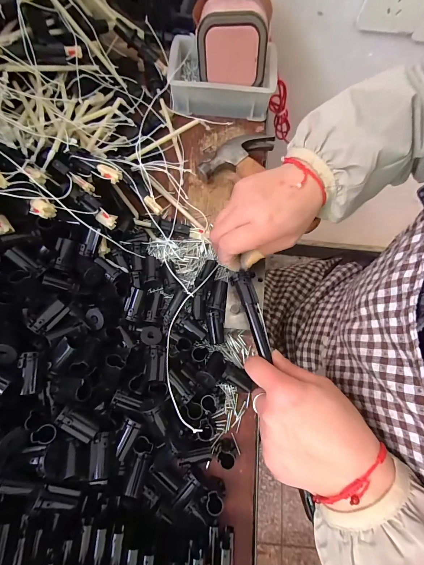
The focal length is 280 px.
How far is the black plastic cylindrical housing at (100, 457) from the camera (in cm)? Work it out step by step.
Edges: (101, 432), (98, 482)
True size ≈ 4.4 cm
Size in pixels = √((101 - 98)² + (482 - 432)²) = 50 px
Distance = focal length · true size / size in pixels = 280 · 4.4 / 50 = 24.6 cm
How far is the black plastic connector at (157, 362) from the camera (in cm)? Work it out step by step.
Edges: (158, 345), (156, 382)
True size ≈ 3.6 cm
Size in pixels = √((158 - 156)² + (382 - 345)²) = 37 px
Distance = focal length · true size / size in pixels = 280 · 3.6 / 37 = 27.2 cm
